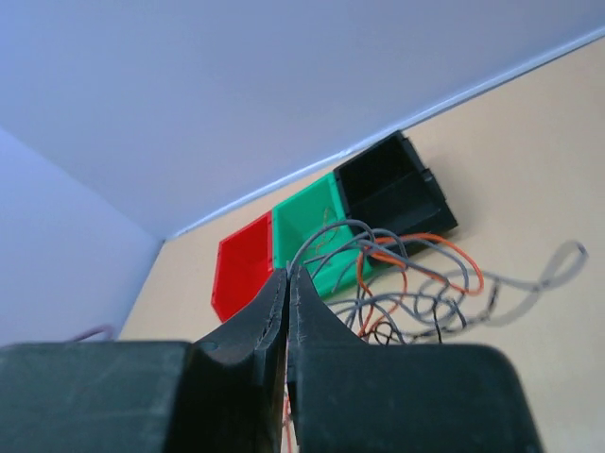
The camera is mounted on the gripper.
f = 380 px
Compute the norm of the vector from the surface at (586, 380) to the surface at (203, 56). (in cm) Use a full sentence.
The direct distance between the surface at (586, 380) and the surface at (203, 56) works out to 69.8 centimetres.

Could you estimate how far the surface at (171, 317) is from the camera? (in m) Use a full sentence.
From the viewpoint of this photo, the surface at (171, 317) is 0.760 metres away.

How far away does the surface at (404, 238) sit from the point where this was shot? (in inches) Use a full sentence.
The estimated depth of the surface at (404, 238) from the camera is 18.6 inches.

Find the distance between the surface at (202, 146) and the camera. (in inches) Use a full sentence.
The distance between the lens and the surface at (202, 146) is 32.0 inches.

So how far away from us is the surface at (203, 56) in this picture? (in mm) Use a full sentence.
The distance between the lens and the surface at (203, 56) is 664 millimetres.

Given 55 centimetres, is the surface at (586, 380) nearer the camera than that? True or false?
True

